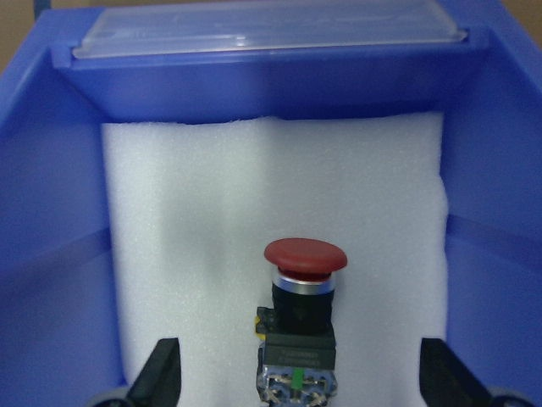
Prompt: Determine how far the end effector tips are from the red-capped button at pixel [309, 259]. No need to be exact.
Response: About 4 cm straight-line.

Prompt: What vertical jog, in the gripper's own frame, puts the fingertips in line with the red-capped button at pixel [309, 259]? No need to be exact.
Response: The gripper should go 3 cm up.

